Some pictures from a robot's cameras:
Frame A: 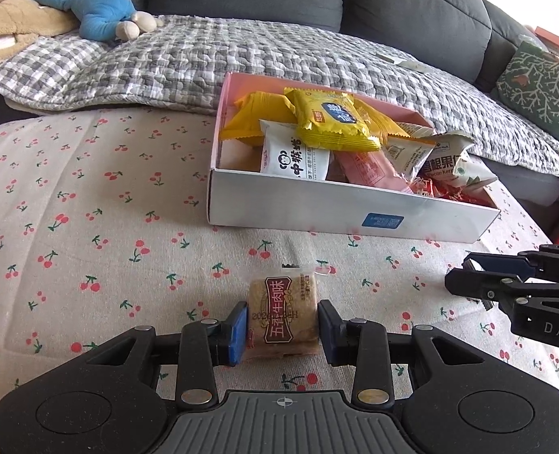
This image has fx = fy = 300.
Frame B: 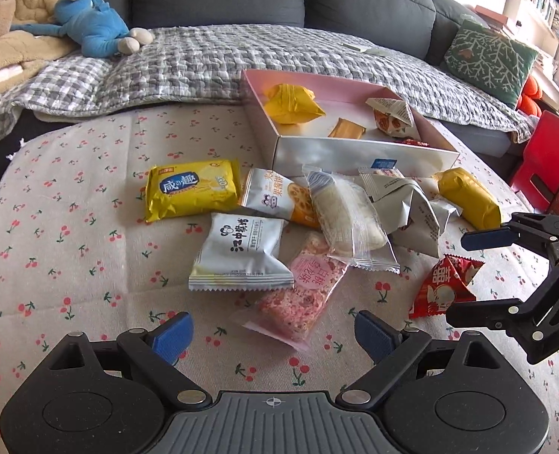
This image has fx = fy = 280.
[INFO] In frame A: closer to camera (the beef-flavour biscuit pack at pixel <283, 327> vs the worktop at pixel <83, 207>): The beef-flavour biscuit pack
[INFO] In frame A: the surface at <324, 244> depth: 211 mm
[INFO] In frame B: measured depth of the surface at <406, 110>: 343 mm
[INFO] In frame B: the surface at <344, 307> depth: 190 mm
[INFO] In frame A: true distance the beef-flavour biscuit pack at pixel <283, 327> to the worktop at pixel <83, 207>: 180 mm
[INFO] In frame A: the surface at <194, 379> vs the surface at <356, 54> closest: The surface at <194, 379>
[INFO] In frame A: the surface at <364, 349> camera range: 81 mm
